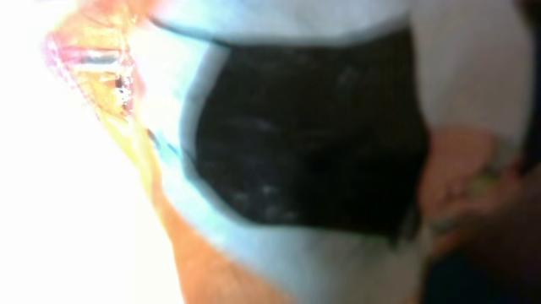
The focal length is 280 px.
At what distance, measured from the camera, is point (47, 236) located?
16.5 cm

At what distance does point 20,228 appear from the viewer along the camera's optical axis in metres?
0.158

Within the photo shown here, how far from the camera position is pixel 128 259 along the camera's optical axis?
18.6cm

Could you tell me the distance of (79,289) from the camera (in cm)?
19.0

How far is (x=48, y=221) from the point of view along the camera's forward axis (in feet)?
0.530

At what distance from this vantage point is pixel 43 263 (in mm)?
173

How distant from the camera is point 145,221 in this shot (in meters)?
0.175

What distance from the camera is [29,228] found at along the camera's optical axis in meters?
0.160

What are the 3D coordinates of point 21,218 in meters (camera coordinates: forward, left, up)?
(0.156, 0.142, -0.039)

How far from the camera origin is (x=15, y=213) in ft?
0.506
